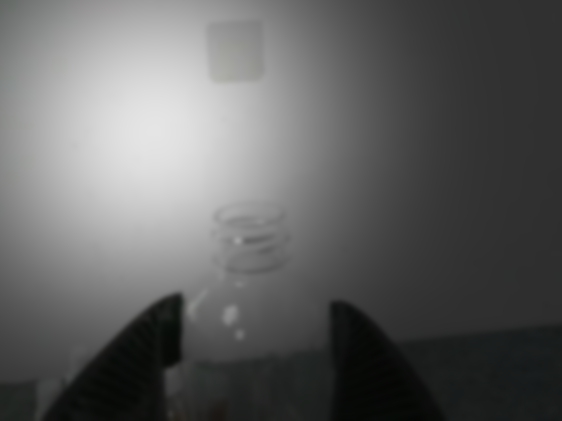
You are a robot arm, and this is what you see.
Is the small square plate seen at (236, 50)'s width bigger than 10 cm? no
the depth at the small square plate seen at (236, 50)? 49.9 cm
